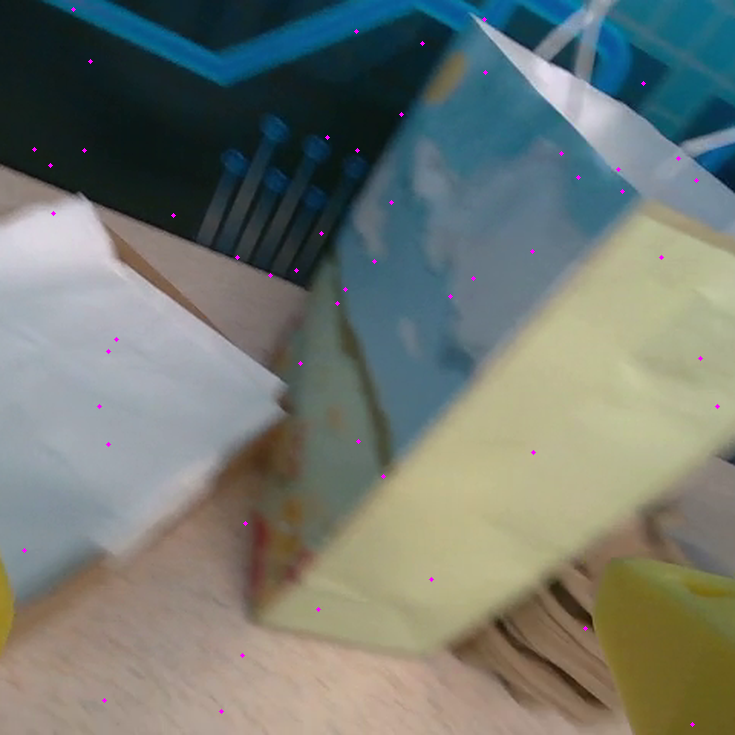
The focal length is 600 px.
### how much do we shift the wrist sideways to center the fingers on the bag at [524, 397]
Right: 7.6 cm

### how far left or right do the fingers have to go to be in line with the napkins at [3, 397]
Left: 14.9 cm

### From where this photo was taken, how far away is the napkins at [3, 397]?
Around 29.6 cm

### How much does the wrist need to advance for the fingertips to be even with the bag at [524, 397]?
Around 11.1 cm

